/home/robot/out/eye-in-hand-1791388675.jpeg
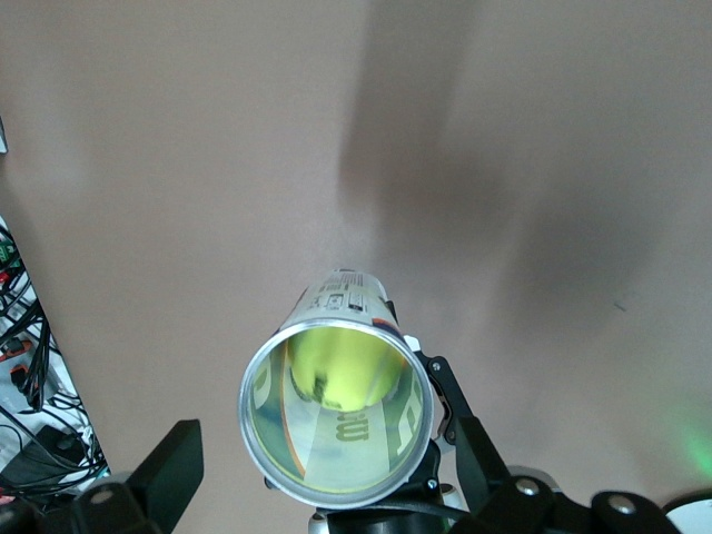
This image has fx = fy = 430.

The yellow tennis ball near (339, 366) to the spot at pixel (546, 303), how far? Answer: 12.3 inches
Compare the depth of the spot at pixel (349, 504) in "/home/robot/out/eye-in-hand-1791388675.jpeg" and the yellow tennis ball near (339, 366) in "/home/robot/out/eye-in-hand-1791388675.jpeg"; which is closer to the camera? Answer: the spot at pixel (349, 504) in "/home/robot/out/eye-in-hand-1791388675.jpeg"
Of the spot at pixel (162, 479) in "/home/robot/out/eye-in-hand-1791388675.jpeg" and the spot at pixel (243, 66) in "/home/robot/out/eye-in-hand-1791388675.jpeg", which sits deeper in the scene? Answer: the spot at pixel (243, 66) in "/home/robot/out/eye-in-hand-1791388675.jpeg"
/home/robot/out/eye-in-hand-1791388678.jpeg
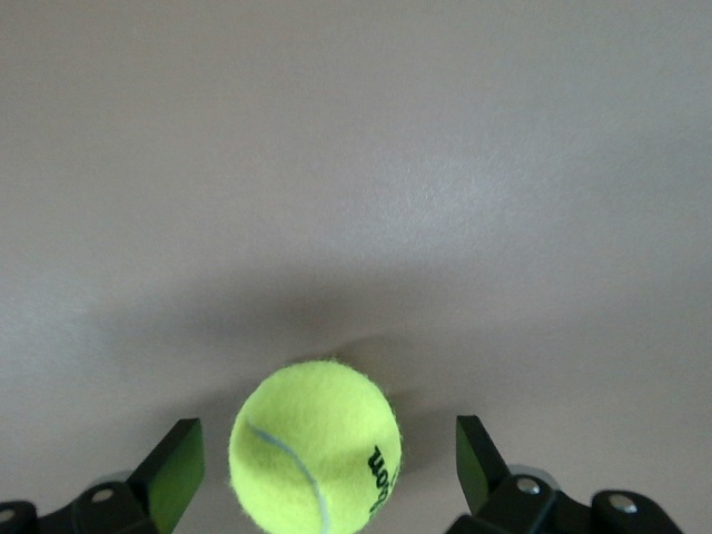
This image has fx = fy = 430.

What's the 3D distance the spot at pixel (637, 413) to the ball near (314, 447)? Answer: 6.1 inches
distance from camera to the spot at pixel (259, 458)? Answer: 6.0 inches
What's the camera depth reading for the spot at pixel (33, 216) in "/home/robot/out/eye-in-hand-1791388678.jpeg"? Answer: 8.2 inches
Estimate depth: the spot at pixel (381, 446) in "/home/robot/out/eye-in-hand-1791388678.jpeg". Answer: 6.3 inches
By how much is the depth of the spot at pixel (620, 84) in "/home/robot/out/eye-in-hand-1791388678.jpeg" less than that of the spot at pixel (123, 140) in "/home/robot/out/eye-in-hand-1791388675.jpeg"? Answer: 8.2 inches
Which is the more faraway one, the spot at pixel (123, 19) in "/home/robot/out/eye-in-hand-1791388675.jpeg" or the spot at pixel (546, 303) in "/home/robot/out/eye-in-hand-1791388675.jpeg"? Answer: the spot at pixel (546, 303) in "/home/robot/out/eye-in-hand-1791388675.jpeg"
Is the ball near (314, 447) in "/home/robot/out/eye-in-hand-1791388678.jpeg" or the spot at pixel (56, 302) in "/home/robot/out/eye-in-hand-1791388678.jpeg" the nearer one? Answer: the ball near (314, 447) in "/home/robot/out/eye-in-hand-1791388678.jpeg"
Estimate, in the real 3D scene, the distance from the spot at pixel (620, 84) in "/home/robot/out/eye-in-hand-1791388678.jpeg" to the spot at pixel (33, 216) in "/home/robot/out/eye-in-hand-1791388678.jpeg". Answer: 11.2 inches
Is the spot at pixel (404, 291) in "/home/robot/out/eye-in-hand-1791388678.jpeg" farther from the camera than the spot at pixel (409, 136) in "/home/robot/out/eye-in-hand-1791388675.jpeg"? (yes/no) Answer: no
